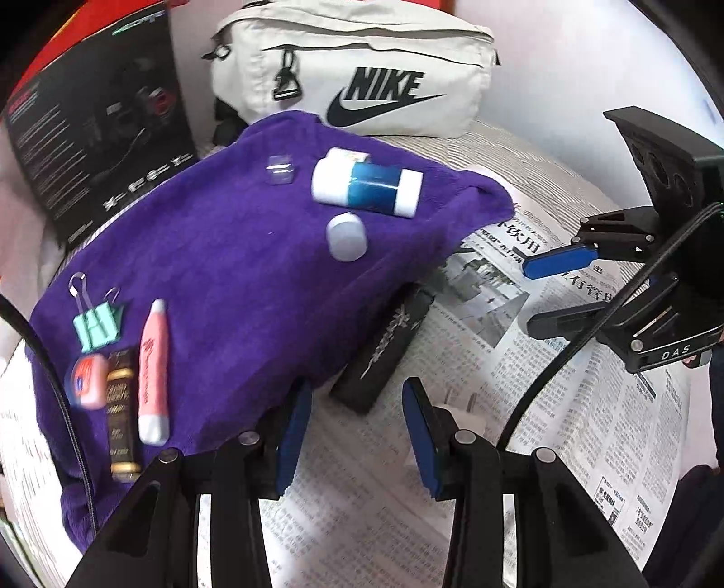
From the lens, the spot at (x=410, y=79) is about 0.23 m away.
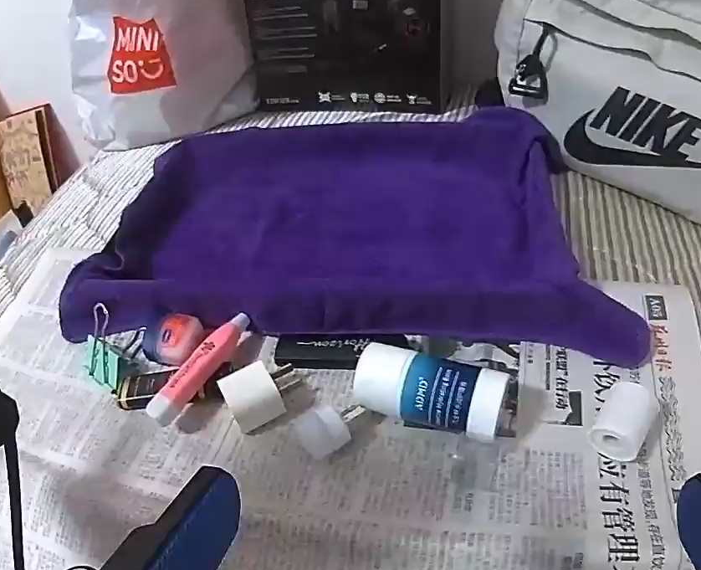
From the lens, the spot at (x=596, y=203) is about 0.38 m away.
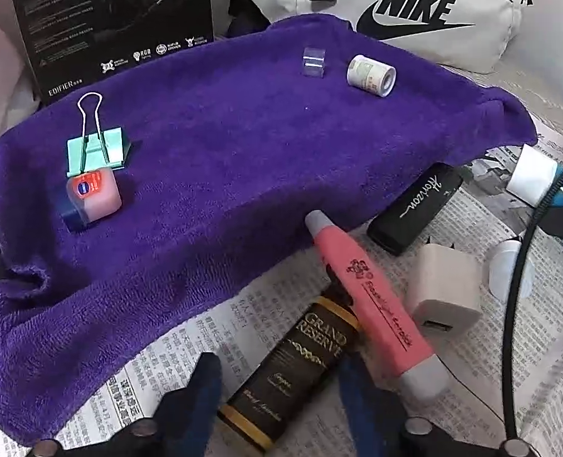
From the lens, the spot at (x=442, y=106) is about 0.25 m away.
